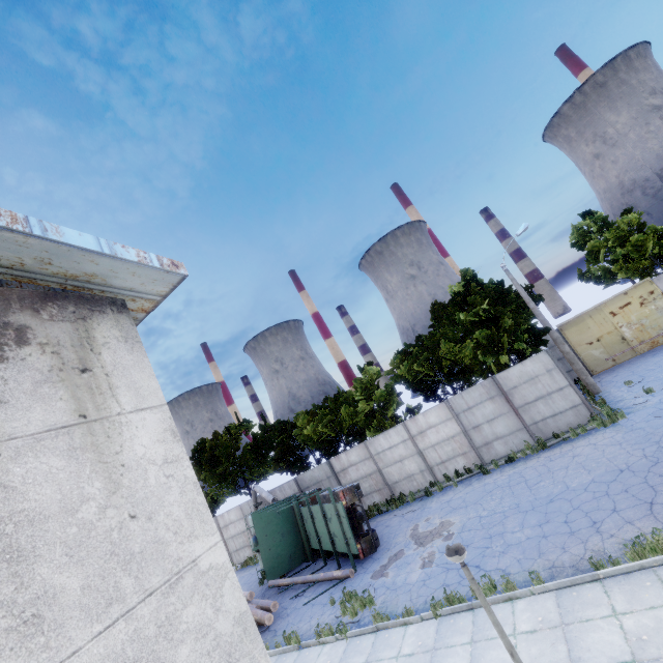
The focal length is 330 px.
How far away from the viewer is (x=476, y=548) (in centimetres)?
1079

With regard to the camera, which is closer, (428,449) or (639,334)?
(428,449)

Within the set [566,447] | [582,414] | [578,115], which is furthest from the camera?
[578,115]

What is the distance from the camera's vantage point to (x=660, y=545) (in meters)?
7.01

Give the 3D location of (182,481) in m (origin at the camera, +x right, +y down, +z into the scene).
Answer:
(-1.37, 1.38, 3.06)

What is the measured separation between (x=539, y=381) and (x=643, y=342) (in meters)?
9.33

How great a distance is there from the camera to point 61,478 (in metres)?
2.38

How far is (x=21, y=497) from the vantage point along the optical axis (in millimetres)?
2158

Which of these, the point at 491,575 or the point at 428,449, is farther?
the point at 428,449

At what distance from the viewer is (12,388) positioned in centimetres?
244

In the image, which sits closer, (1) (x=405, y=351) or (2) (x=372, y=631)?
(2) (x=372, y=631)

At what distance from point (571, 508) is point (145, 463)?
484 inches

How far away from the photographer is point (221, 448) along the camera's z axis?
28.2 metres

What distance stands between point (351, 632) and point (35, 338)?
465 inches

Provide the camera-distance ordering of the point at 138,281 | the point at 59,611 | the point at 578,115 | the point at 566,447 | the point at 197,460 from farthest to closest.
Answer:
the point at 578,115, the point at 197,460, the point at 566,447, the point at 138,281, the point at 59,611

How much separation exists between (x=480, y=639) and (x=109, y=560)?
886 cm

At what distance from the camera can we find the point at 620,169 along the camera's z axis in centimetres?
7588

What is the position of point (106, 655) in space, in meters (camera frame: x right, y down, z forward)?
(-1.41, 2.02, 2.07)

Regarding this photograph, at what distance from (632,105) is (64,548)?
11012 cm

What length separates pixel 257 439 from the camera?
2916cm

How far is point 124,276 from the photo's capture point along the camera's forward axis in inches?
132

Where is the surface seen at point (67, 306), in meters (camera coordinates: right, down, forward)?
(-2.47, -0.24, 3.11)

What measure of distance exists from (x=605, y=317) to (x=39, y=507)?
28.1 metres
